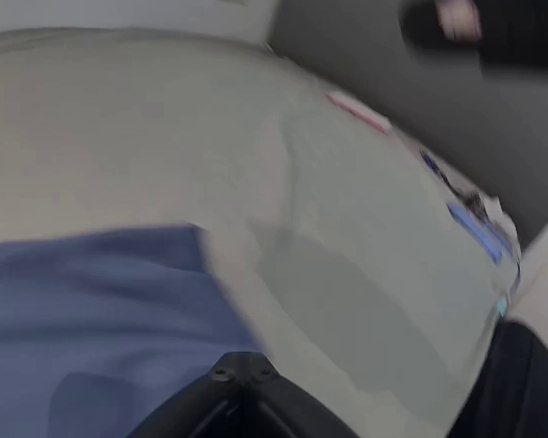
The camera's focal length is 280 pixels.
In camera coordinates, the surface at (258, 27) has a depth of 130 centimetres.
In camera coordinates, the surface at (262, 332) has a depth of 21 centimetres.
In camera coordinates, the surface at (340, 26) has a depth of 100 centimetres.
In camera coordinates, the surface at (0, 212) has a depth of 19 centimetres.
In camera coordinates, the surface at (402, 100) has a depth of 90 centimetres.
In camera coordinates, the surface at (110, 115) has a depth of 37 centimetres.
